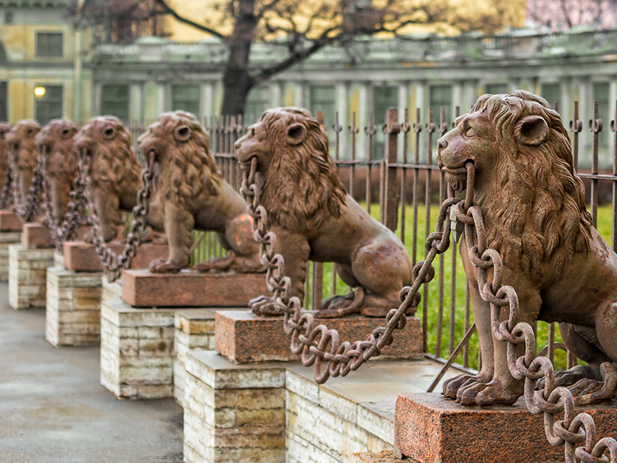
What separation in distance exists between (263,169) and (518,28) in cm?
4878

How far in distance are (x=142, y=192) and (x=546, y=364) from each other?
5213mm

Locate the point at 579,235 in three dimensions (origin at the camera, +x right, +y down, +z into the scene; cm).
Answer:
(99, 2, 426)

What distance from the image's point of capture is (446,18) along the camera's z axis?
33.7 m

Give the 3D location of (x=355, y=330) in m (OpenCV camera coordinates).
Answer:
(0.26, 0.55, 6.44)

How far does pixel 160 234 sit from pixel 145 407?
261 cm

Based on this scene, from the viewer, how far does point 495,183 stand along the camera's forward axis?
4.17 metres

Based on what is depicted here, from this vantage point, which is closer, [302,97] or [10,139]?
[10,139]

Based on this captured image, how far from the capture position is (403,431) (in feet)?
14.3

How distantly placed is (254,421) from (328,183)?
55.3 inches

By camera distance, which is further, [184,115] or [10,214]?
[10,214]

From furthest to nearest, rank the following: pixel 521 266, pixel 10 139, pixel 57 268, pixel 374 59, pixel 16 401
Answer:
pixel 374 59 → pixel 10 139 → pixel 57 268 → pixel 16 401 → pixel 521 266

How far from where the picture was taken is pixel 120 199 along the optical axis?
10.6m

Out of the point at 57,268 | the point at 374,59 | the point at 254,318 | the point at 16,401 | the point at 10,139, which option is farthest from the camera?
the point at 374,59

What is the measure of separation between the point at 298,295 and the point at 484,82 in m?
47.6

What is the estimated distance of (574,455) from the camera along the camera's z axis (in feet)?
11.8

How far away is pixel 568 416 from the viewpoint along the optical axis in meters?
3.65

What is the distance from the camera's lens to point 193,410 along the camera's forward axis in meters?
6.75

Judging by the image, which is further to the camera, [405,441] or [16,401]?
[16,401]

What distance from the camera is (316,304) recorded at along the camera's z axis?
7.71m

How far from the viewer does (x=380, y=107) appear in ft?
189

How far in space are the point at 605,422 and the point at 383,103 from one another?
53.8 m

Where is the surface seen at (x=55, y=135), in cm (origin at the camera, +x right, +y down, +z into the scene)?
(-270, -102, 1239)
